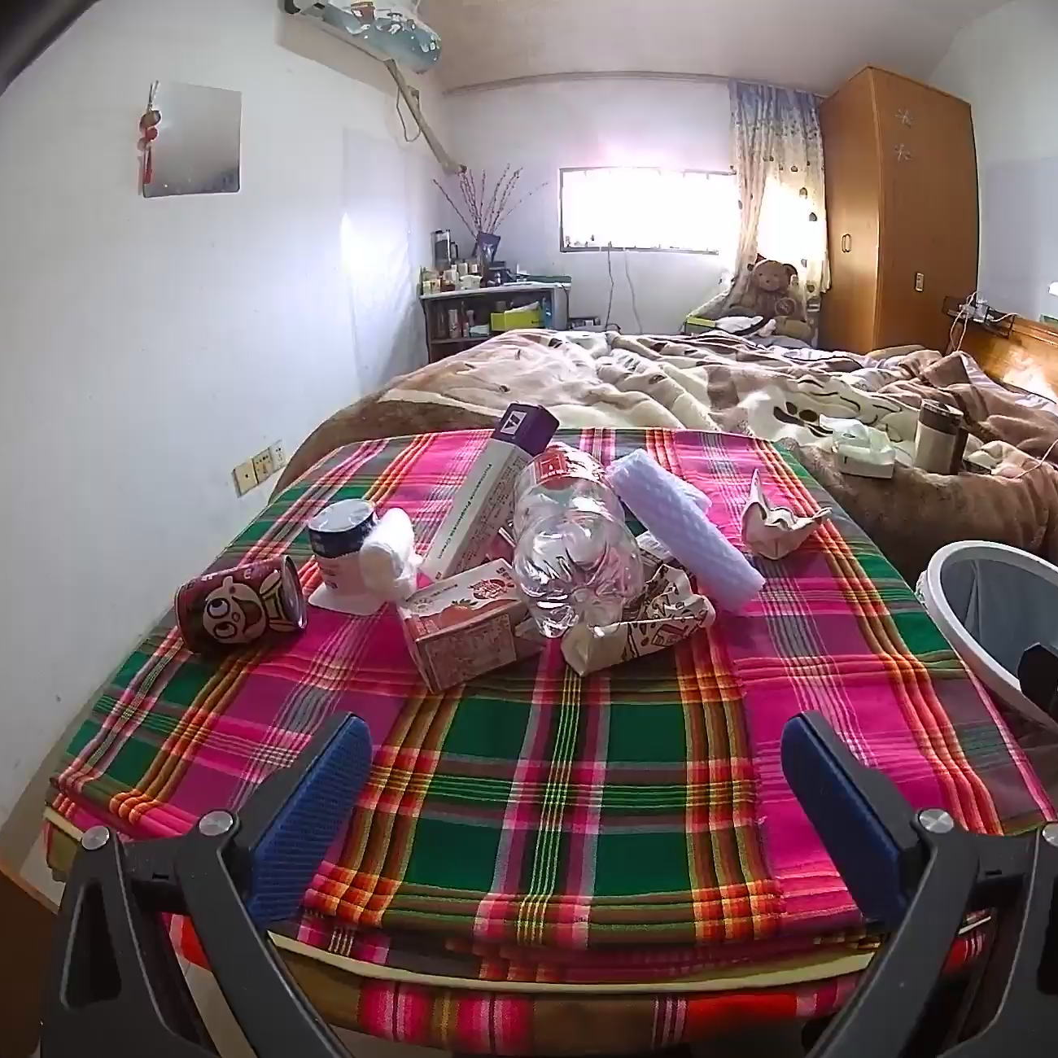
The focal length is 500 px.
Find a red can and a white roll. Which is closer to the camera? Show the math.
Red can: pixel (241, 605), depth ≈ 25.4 cm
White roll: pixel (686, 530), depth ≈ 28.2 cm
Compare the depths: 25.4 < 28.2
Answer: red can
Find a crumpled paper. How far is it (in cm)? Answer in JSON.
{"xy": [780, 525], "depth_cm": 32.8}
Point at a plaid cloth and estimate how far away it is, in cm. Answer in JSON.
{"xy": [570, 781], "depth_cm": 20.4}
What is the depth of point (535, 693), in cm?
25.1
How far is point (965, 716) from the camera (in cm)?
21.2
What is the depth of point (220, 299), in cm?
99.5
